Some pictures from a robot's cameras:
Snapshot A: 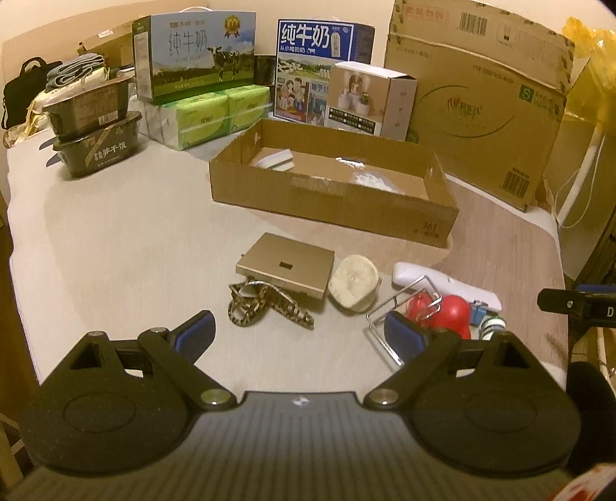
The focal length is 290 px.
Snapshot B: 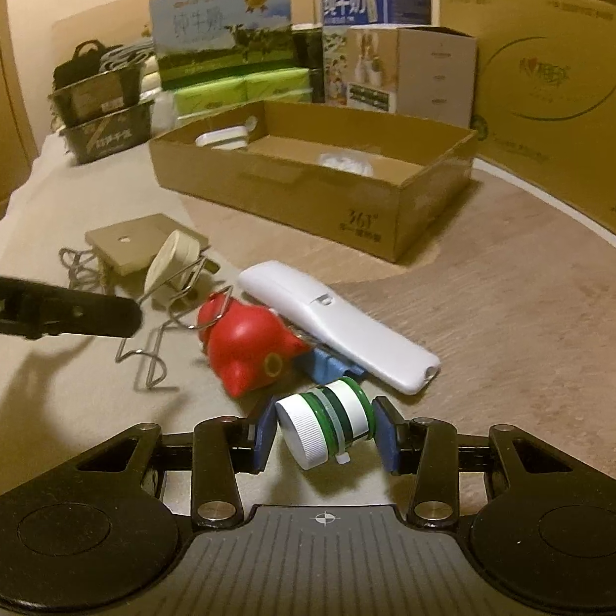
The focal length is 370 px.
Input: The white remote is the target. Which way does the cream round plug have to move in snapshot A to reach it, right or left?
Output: Right
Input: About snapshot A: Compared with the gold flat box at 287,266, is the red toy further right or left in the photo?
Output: Right
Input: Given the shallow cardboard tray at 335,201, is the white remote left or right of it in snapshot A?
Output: Right
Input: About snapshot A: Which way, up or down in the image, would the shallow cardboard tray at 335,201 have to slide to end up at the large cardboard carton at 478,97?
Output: Up
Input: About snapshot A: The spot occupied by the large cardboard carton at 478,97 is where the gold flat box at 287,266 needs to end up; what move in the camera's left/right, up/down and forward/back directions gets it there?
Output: Right: 35.7 centimetres, up: 30.7 centimetres and forward: 14.6 centimetres
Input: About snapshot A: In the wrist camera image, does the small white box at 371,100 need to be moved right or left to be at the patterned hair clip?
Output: Left
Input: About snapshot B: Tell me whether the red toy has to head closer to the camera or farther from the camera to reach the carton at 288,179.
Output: Farther
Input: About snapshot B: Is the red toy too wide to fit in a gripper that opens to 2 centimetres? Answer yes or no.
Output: Yes
